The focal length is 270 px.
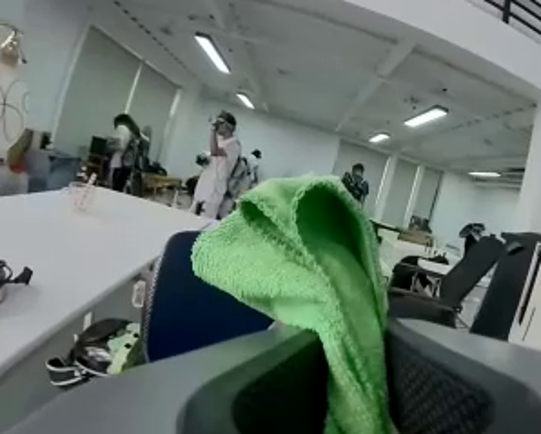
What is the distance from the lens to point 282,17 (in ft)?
8.551

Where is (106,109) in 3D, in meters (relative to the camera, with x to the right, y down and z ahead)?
(-2.848, -1.702, 4.356)

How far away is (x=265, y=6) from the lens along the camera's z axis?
2491mm

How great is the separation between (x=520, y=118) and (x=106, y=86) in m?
6.277

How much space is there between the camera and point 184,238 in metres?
0.749

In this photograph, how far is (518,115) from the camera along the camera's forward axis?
2505 millimetres

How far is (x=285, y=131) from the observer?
5.853 metres

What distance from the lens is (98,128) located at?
4330mm

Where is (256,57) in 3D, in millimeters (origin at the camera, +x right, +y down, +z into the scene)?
(-319, -2512, 4017)

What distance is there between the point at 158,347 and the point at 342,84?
439.9 centimetres

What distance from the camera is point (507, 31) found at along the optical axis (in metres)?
1.466

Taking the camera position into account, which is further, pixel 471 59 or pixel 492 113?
pixel 492 113

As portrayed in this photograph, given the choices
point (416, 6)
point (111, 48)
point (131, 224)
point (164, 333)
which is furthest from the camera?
point (111, 48)

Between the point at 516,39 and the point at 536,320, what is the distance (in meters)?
2.378

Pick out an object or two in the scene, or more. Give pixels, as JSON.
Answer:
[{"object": "cloth", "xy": [309, 289]}]

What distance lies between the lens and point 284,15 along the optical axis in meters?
2.555

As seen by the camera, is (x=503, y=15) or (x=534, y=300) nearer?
(x=534, y=300)

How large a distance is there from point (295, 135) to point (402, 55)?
3726 millimetres
